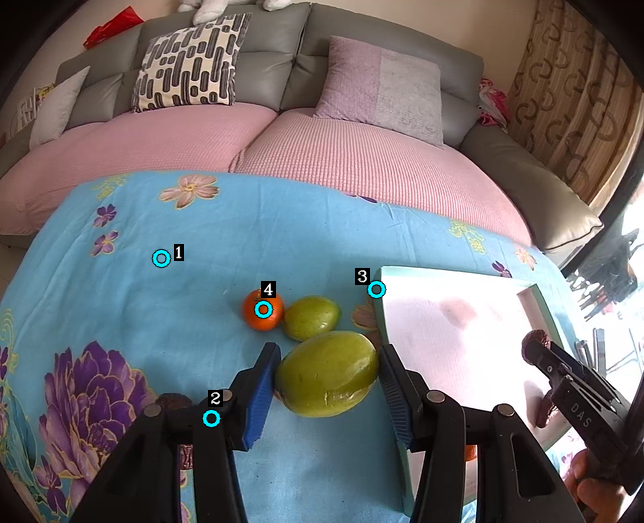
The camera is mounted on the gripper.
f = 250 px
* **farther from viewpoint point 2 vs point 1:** point 1
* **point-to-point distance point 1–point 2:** 21.7 cm
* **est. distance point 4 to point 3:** 10.5 cm
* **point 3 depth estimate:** 22.6 cm
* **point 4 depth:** 18.7 cm
